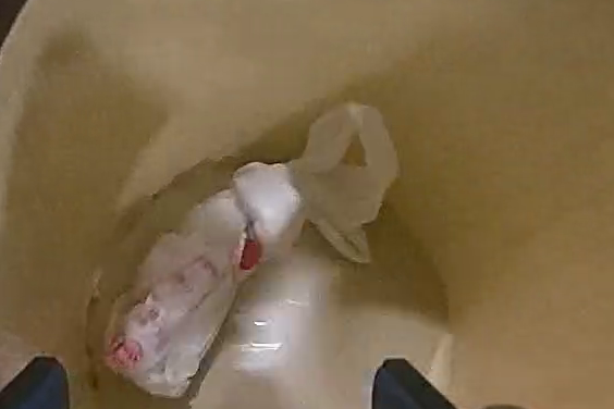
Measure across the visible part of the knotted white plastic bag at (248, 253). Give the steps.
Physical size ~ 17.3 cm
Edges: (103, 359), (394, 148)
Size in pixels = sqrt((394 - 103)**2 + (359 - 148)**2) = 359 px
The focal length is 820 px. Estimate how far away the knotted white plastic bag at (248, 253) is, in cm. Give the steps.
Depth = focal length * physical size / size in pixels = 820 * 17.3 / 359 = 39.5 cm
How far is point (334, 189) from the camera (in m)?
0.40
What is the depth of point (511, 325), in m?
0.38
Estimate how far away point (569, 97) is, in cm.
29.1
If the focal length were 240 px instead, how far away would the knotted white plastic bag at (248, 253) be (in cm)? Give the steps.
Depth = focal length * physical size / size in pixels = 240 * 17.3 / 359 = 11.6 cm
